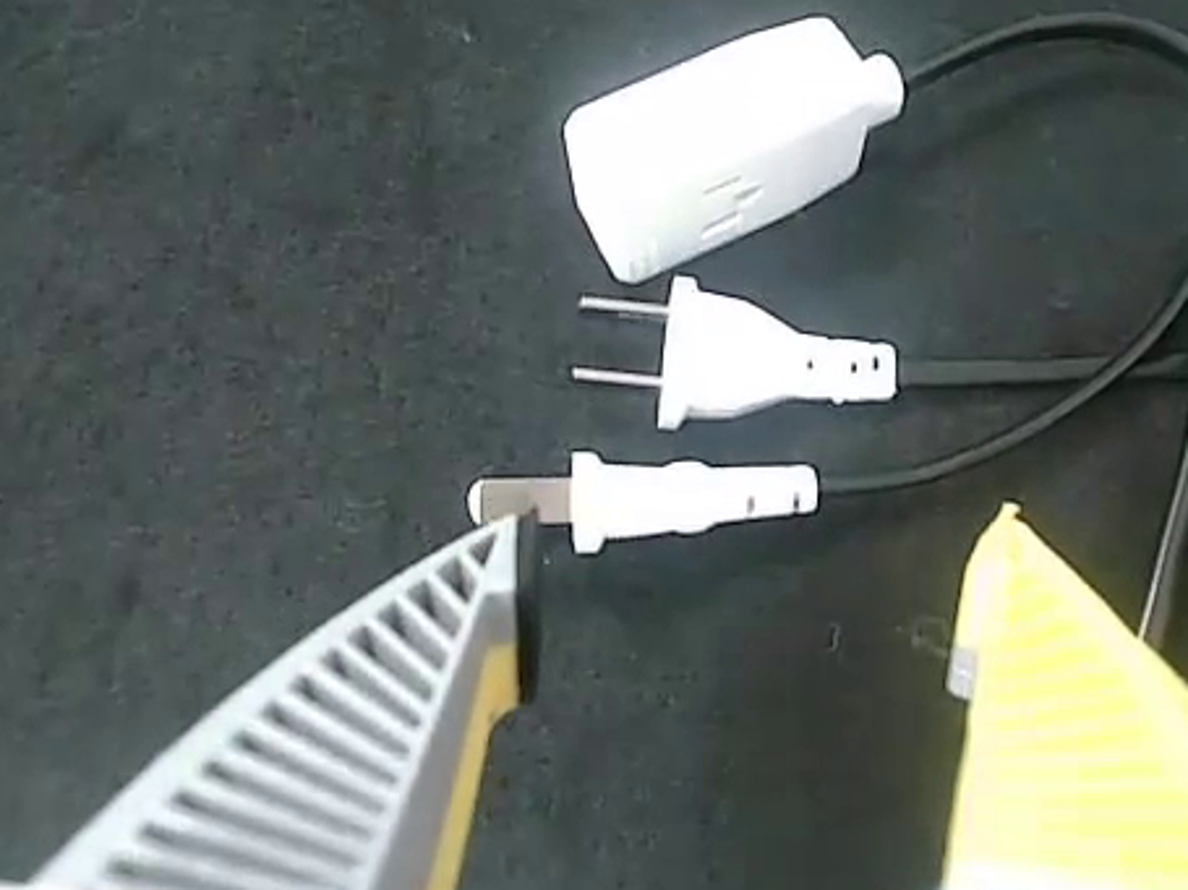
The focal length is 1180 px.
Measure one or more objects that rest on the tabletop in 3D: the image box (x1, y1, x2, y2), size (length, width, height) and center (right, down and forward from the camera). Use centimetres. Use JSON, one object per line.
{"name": "white power plug", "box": [467, 452, 820, 553], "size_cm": [5.5, 1.3, 1.7], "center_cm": [0.7, 1.1, 18.6]}
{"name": "white power plug", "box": [564, 18, 906, 284], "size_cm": [5.5, 2.4, 2.7], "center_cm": [2.3, -4.8, 19.8]}

